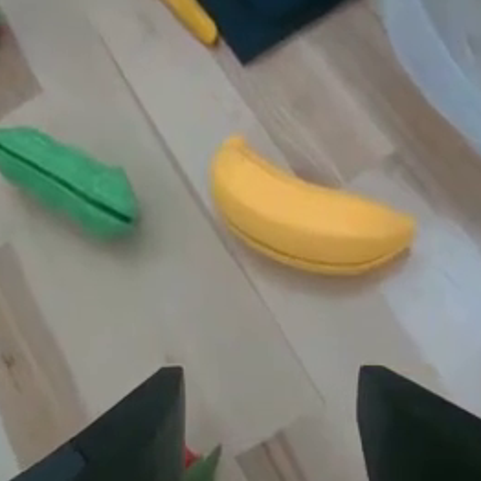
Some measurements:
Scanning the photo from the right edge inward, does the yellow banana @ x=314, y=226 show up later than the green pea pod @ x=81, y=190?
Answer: No.
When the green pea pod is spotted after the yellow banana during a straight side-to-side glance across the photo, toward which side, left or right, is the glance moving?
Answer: Left.
